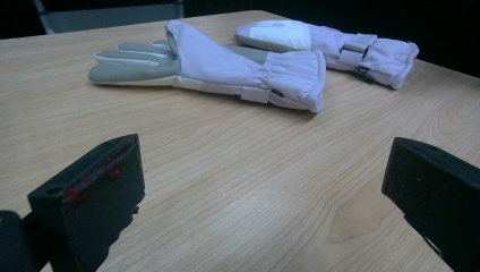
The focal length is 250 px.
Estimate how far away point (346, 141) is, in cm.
21.1
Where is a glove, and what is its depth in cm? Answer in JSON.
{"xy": [377, 58], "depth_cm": 29.3}
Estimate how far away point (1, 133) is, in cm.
19.2
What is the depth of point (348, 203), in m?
0.158
